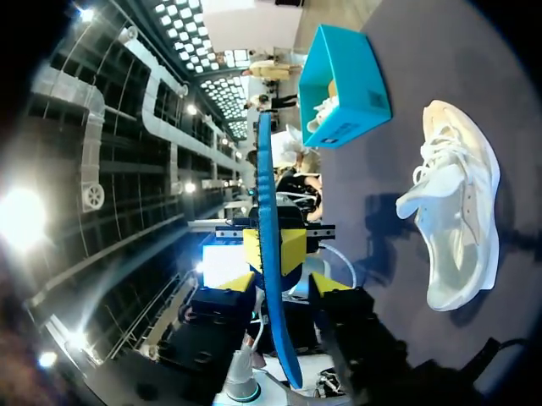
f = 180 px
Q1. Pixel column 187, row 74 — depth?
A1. 5.21 m

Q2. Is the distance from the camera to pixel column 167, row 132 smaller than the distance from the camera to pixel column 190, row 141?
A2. yep

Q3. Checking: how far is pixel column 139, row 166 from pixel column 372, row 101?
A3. 6.09 m

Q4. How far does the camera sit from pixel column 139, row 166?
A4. 4.09 m

